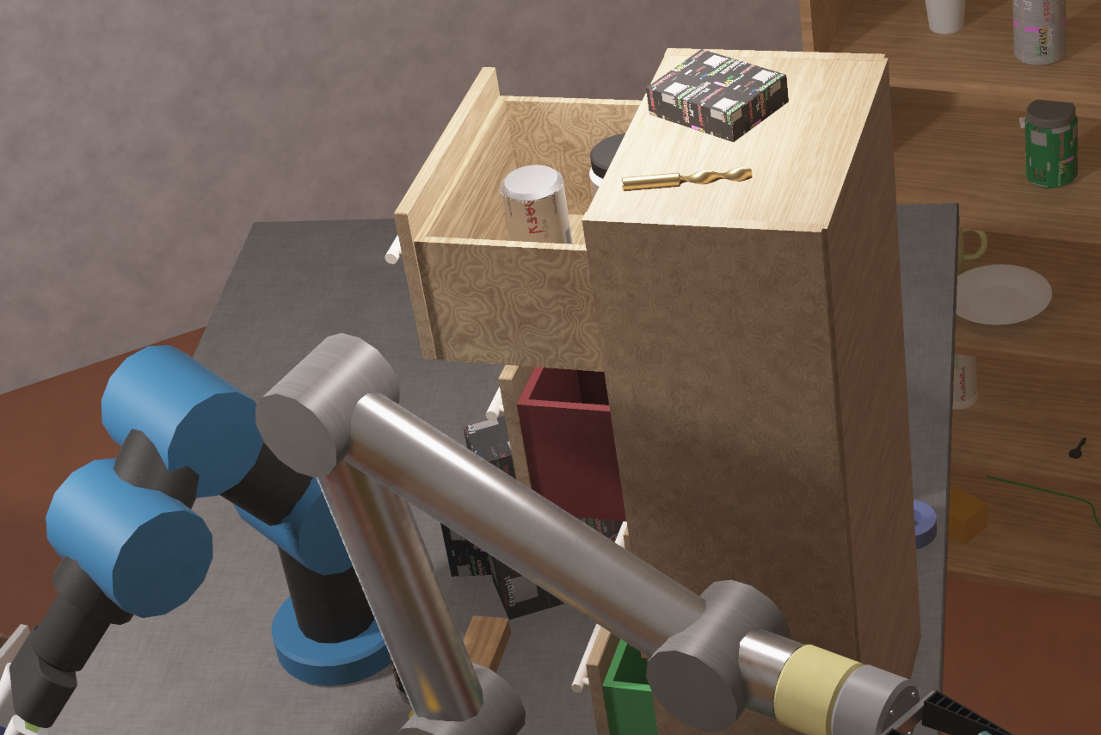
Input: What's the grasp width for the box at (717, 95) in m?
Output: 0.10
Input: What is the direct line distance between the drill bit at (679, 179) and the box at (717, 95) in m?
Output: 0.10
Input: How much distance separates the camera from the drill bit in m?
Output: 1.91
